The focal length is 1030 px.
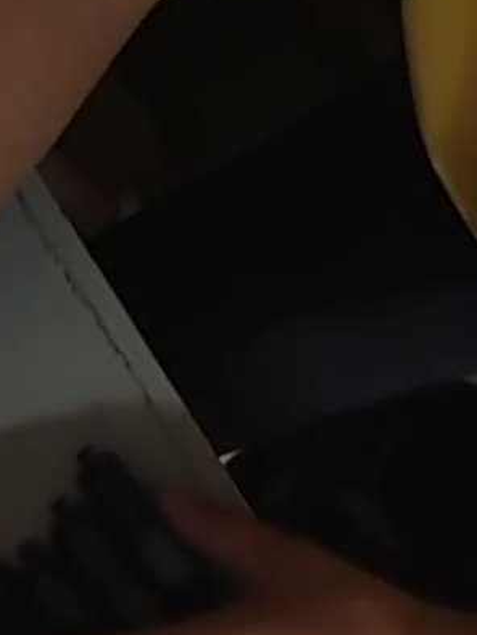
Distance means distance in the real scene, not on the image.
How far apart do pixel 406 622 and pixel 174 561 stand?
8.6 cm

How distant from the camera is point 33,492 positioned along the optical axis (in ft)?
1.200

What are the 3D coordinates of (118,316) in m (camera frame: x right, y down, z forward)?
(-0.045, 0.000, 0.392)

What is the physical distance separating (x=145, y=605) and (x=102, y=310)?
0.370 ft

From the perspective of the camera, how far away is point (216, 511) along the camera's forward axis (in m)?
0.350

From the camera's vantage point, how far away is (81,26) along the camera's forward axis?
0.305 metres

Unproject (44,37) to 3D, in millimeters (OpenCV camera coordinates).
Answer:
(-54, -77, 300)

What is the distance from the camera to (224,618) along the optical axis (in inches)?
12.14

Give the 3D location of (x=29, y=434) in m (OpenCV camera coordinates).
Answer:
(-0.075, 0.042, 0.372)

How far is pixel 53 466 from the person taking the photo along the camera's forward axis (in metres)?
0.368

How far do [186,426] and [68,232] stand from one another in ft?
0.289

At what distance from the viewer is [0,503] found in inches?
14.40

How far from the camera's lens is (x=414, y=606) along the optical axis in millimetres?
312

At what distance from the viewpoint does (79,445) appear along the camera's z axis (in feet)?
1.211

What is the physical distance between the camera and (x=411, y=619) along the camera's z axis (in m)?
0.309
